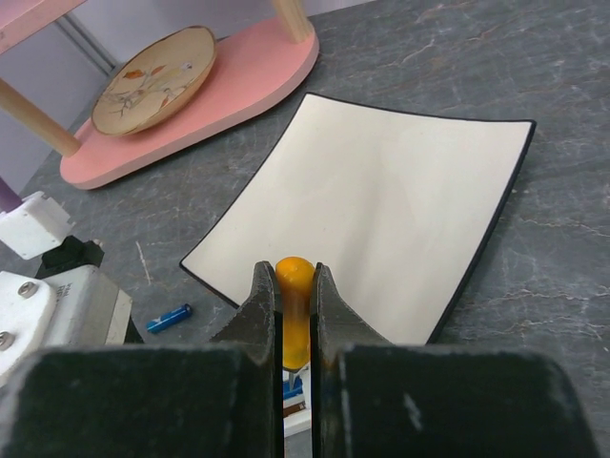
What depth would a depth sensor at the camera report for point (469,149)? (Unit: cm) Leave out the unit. 27.9
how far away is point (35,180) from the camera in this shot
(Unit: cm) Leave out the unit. 60.0
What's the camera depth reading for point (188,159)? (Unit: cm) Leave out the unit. 44.8
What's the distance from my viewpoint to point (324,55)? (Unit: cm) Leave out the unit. 44.5
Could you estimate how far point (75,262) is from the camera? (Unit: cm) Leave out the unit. 14.2
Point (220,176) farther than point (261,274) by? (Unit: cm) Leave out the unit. 26.7
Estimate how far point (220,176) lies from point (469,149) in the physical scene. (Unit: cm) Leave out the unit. 24.9
